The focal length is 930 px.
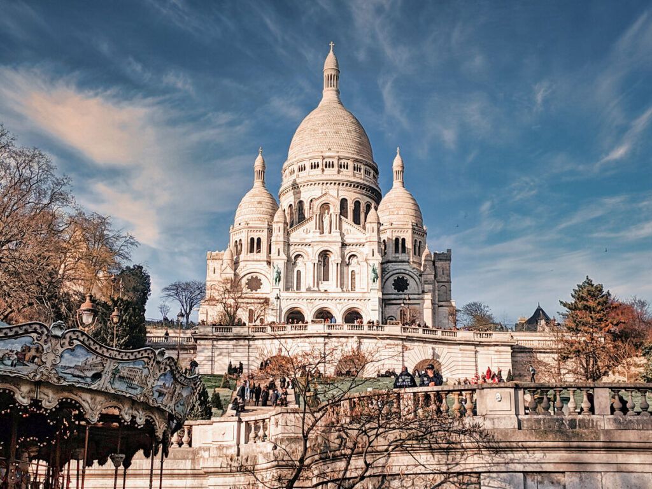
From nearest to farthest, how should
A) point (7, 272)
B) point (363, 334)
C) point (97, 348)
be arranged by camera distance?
point (97, 348), point (7, 272), point (363, 334)

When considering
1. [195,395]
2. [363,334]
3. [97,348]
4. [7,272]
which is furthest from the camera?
[363,334]

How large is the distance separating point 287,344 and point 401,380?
3069 centimetres

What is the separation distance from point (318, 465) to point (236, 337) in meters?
37.5

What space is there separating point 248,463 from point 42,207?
2191cm

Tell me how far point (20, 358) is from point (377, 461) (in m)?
6.15

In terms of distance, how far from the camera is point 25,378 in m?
12.4

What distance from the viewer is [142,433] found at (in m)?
16.4

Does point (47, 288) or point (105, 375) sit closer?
point (105, 375)

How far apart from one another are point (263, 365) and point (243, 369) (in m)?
2.88

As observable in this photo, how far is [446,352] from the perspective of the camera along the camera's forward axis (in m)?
55.1

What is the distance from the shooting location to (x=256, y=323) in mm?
67750

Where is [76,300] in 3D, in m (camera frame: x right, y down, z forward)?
(-10.84, 2.42, 40.41)

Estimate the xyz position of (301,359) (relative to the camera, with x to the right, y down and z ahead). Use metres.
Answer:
(-1.25, 5.88, 47.53)

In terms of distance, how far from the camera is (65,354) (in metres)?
12.7

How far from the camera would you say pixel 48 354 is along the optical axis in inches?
491

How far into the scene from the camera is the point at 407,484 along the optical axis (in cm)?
1497

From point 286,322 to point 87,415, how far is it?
209ft

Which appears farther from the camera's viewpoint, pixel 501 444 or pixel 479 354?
pixel 479 354

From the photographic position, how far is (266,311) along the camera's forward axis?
3017 inches

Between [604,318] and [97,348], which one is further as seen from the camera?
[604,318]

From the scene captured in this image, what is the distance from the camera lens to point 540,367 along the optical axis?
176ft

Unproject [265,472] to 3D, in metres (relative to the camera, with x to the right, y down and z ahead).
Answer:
(-1.18, 4.42, 18.03)
